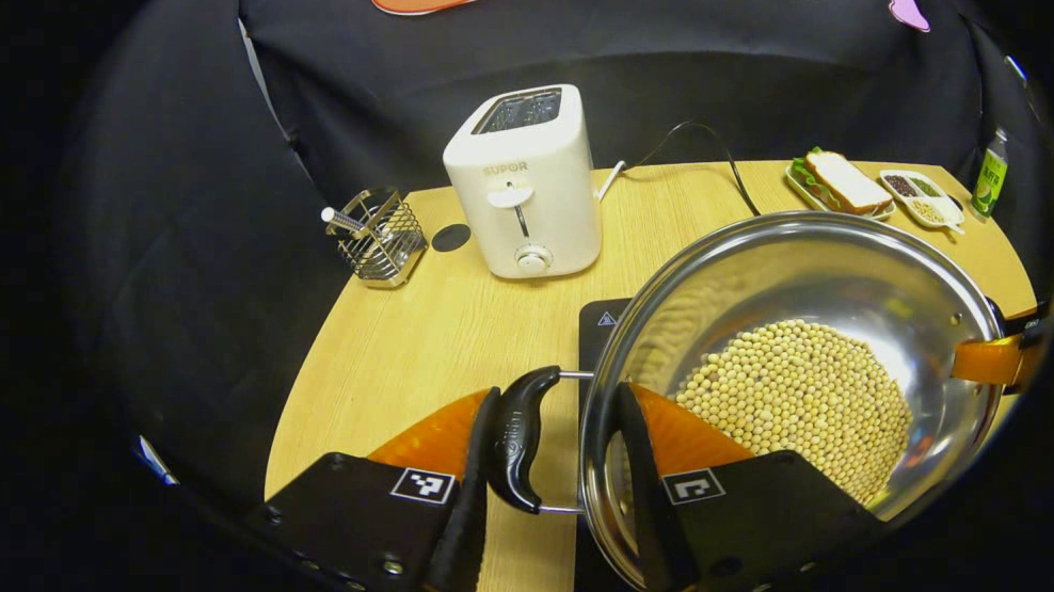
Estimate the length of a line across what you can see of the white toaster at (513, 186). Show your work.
Real size ≈ 10.4 cm
Endpoints: (459, 196), (590, 174)
Apparent size = √((590 − 459)² + (196 − 174)²) = 133 px
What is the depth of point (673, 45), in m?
0.402
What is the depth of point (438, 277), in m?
0.342
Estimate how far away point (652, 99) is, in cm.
46.5
